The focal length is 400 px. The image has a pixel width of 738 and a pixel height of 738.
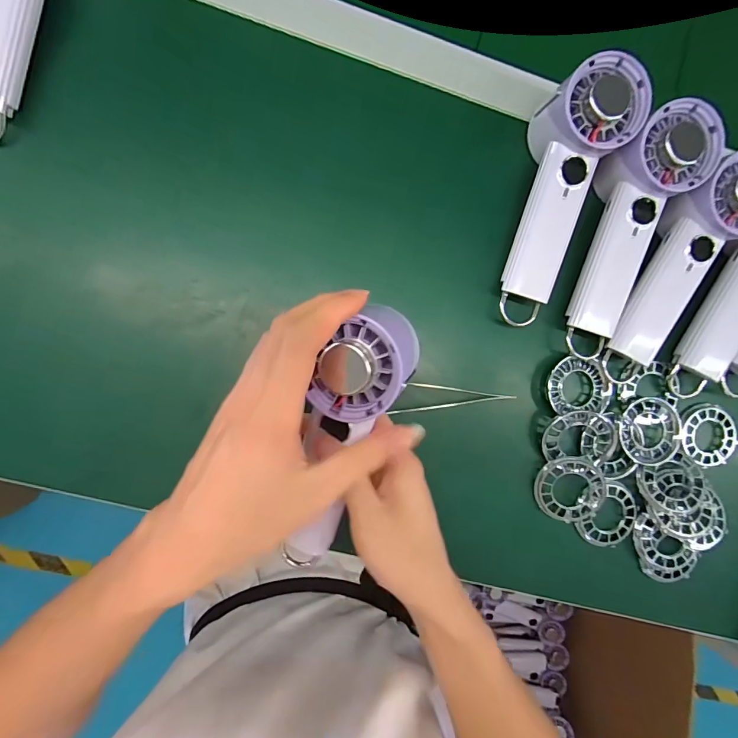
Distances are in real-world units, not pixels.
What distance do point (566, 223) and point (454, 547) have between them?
1.032 ft

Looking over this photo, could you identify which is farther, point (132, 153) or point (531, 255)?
point (132, 153)

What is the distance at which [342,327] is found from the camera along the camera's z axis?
22.5 centimetres

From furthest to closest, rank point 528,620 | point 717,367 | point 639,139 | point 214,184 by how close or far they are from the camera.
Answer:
point 528,620 → point 214,184 → point 717,367 → point 639,139

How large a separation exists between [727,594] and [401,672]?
1.141 feet

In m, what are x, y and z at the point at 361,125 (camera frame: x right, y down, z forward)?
(-0.009, -0.271, 0.444)

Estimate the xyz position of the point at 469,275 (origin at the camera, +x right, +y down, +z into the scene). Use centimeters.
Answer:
(11.1, -10.3, 43.9)

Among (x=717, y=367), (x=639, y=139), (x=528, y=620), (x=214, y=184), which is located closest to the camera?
(x=639, y=139)

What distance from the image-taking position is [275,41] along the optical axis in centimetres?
39.3

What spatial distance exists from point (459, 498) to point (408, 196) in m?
0.339

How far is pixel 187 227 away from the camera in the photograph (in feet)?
1.329

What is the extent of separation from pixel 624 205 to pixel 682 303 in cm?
9.5

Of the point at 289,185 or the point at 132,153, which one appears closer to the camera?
the point at 132,153

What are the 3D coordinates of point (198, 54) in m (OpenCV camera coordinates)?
(-0.155, -0.287, 0.363)

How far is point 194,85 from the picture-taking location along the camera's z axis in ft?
1.210

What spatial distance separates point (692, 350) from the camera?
0.345 meters

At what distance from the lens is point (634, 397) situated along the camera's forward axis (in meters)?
0.358

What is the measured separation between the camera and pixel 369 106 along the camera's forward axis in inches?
17.17

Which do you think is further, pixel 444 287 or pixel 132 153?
pixel 444 287

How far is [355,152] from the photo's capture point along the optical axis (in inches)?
17.84

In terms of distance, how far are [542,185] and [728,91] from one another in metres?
1.544

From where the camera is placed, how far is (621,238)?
31.7 centimetres

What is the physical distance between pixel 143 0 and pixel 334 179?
8.40 inches
